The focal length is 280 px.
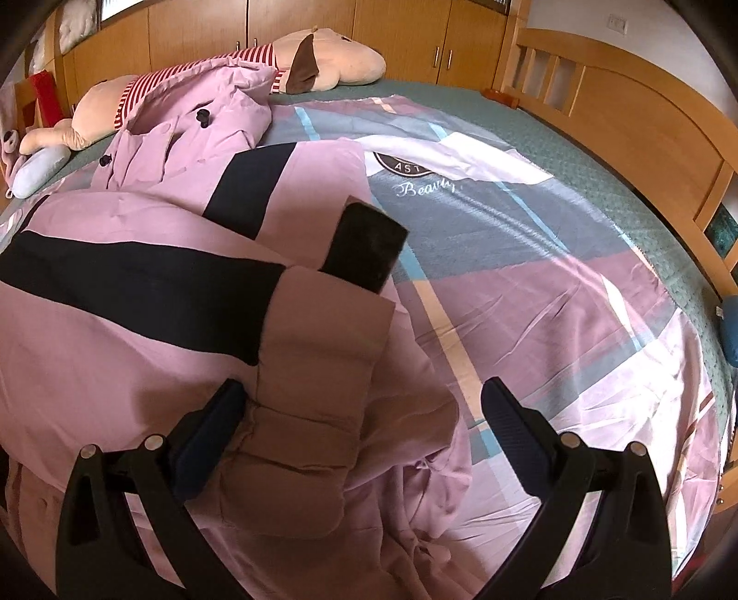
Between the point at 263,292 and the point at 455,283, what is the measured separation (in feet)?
0.504

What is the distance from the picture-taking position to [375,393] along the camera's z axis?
110 mm

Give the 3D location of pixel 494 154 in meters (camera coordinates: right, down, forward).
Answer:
(0.208, -0.239, 0.378)

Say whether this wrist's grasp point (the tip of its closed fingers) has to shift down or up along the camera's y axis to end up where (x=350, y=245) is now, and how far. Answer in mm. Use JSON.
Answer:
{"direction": "up", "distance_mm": 60}

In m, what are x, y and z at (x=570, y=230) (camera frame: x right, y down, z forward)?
(0.272, -0.095, 0.295)

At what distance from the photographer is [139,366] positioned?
8.8 centimetres

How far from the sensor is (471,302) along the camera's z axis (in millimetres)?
201

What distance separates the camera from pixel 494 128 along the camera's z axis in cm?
55.9

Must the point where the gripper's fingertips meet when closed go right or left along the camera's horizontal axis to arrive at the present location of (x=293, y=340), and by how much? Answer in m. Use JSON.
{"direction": "left", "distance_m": 0.028}

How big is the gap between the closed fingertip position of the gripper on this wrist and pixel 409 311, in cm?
7.4

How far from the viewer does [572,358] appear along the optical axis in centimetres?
17.5

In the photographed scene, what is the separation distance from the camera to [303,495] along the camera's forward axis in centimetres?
8.1

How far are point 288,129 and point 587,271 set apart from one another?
48.0cm

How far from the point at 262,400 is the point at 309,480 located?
3.5 cm

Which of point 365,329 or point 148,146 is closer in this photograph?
point 365,329

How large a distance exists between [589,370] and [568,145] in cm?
96.3

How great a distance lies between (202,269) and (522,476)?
0.140 m

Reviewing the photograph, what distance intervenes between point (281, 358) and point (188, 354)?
0.040 m

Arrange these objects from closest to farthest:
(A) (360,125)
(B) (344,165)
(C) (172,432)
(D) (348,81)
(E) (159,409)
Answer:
(C) (172,432), (E) (159,409), (B) (344,165), (A) (360,125), (D) (348,81)

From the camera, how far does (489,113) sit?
0.687 meters

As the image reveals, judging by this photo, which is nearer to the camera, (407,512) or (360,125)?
(407,512)

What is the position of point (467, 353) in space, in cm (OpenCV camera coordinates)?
(6.7, 3.4, 17.5)

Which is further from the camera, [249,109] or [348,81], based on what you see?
[348,81]

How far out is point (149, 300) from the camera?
95 mm

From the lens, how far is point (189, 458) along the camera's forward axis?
59mm

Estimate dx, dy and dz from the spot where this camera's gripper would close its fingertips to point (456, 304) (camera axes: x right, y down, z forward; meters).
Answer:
(0.065, -0.034, 0.069)

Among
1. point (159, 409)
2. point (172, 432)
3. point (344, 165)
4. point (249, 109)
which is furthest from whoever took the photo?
point (249, 109)
